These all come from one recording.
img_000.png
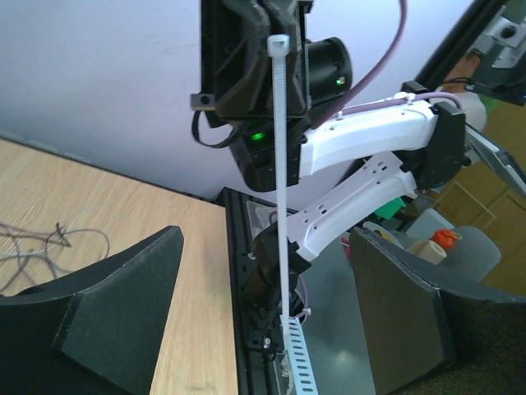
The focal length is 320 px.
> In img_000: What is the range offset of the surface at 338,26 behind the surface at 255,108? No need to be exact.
16 inches
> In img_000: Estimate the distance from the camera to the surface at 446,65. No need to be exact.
26 inches
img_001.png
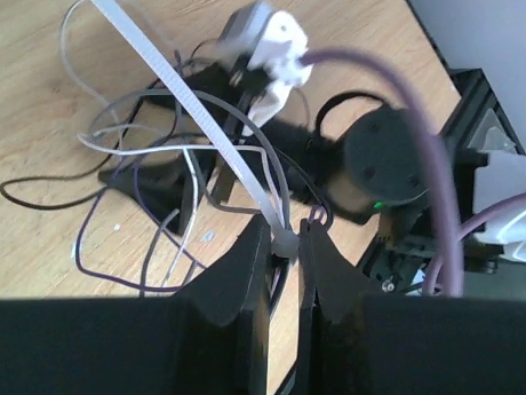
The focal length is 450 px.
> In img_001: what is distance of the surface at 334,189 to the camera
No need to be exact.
11 inches
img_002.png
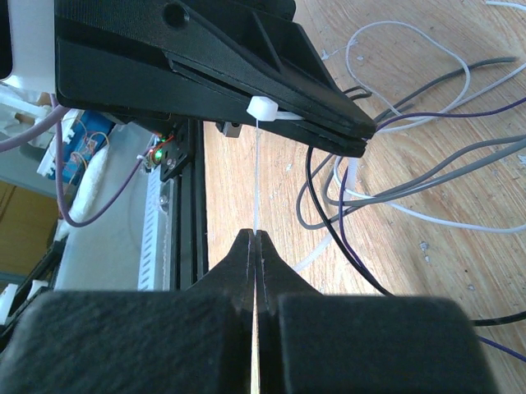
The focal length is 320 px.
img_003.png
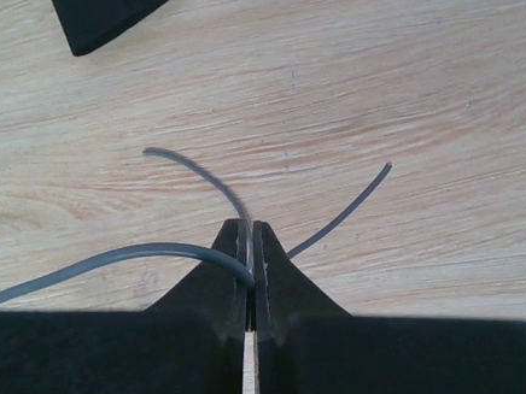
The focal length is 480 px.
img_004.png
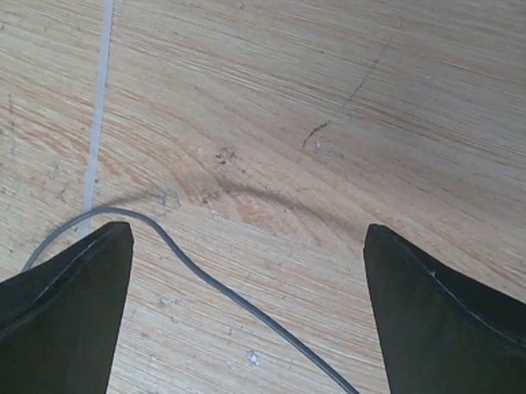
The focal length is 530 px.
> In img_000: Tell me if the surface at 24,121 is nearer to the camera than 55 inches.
yep
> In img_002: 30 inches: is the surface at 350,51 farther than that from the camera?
nope
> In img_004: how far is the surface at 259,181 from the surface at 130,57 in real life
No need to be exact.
3 inches
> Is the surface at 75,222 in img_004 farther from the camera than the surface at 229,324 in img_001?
yep
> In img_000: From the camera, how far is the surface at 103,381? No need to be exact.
3 inches
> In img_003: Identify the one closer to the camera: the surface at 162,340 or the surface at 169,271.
the surface at 162,340
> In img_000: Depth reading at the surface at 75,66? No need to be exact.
23 inches
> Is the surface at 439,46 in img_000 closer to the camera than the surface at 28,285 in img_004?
nope
